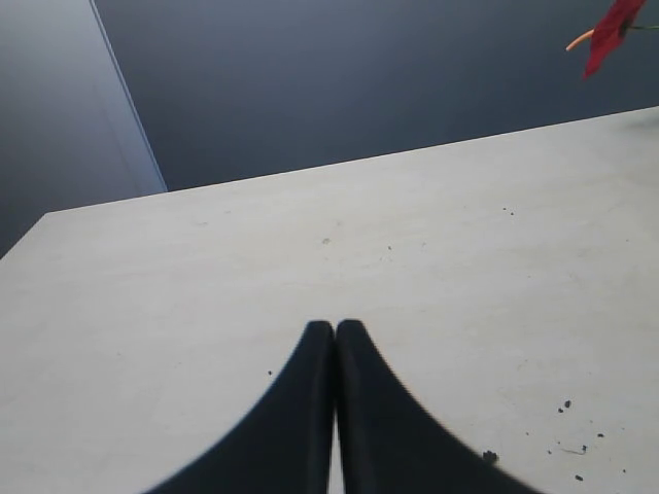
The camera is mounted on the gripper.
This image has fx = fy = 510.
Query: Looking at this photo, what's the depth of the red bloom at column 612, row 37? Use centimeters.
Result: ~57.4 cm
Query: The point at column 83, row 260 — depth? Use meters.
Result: ~0.598 m
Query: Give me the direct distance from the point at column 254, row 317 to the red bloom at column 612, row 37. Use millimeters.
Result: ~498 mm
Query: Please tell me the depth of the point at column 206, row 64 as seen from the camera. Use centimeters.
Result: ~96.0 cm
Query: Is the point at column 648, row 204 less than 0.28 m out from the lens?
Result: No
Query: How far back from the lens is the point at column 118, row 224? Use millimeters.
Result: ~667 mm
